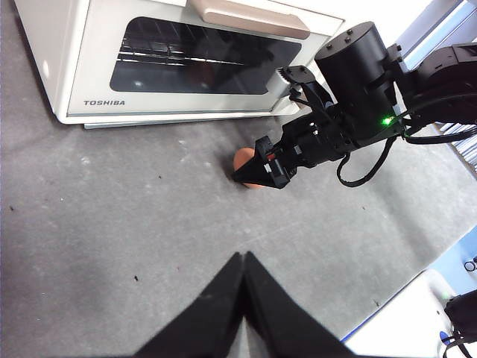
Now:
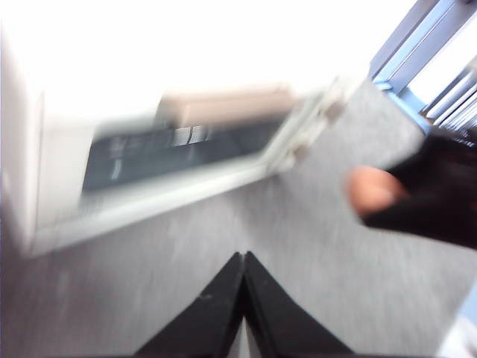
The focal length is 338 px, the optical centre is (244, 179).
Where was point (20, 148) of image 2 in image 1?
[65, 28]
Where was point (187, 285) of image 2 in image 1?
[192, 196]
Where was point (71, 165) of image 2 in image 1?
[105, 54]
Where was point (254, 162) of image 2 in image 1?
[261, 102]
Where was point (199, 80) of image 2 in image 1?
out of view
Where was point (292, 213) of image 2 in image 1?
hidden
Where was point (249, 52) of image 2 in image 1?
out of view
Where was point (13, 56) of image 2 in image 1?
out of view
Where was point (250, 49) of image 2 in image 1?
out of view
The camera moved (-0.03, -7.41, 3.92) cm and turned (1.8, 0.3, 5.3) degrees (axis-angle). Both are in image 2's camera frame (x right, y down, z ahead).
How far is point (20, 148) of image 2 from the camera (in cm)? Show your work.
Match in image 1: (65, 28)
Lens distortion: small
With the camera's turn undone = (65, 28) rotated by (-1.8, -0.3, -5.3) degrees = (52, 57)
Parallax in y = 57 − 148 = -91 px
Pixels from centre = 57 − 179 = -122 px
Depth = (focal length × move down − pixels from centre × move ahead) ÷ parallax = (338 × (-7.41) − (-122) × 3.92) ÷ (-91) = (-2504.58 − (-478.24)) ÷ (-91) = -2026.34 ÷ (-91) = 22.3 cm
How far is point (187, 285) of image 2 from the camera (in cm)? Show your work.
Match in image 1: (192, 196)
Lens distortion: small
With the camera's turn undone = (192, 196) rotated by (-1.8, -0.3, -5.3) degrees = (192, 212)
Parallax in y = 212 − 285 = -73 px
Pixels from centre = 212 − 179 = 33 px
Depth = (focal length × move down − pixels from centre × move ahead) ÷ parallax = (338 × (-7.41) − 33 × 3.92) ÷ (-73) = (-2504.58 − 129.36) ÷ (-73) = -2633.94 ÷ (-73) = 36.1 cm
